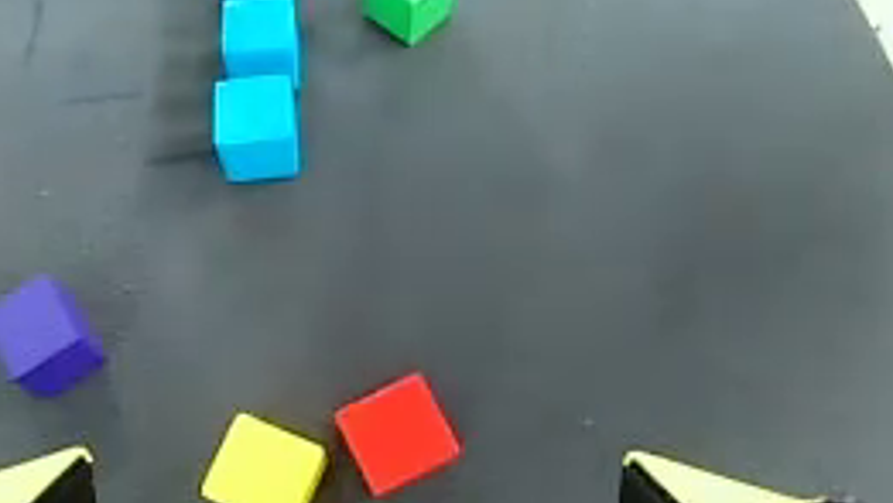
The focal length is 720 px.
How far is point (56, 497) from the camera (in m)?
0.093
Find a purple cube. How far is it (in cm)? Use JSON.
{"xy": [35, 323], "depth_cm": 23.6}
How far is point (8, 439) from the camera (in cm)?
24.5
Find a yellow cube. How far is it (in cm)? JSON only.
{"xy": [265, 473], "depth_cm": 21.2}
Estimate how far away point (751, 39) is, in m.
0.325
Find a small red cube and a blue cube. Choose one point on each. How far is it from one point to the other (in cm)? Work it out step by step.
Small red cube: at (402, 439), depth ≈ 21.7 cm
Blue cube: at (258, 107), depth ≈ 27.5 cm
Offset in the image plane ≈ 12.2 cm
Depth offset = 27.5 - 21.7 = 5.8 cm
Straight-line distance = sqrt(offset in the image plane^2 + depth offset^2) = sqrt(12.2^2 + 5.8^2) = 13.5 cm
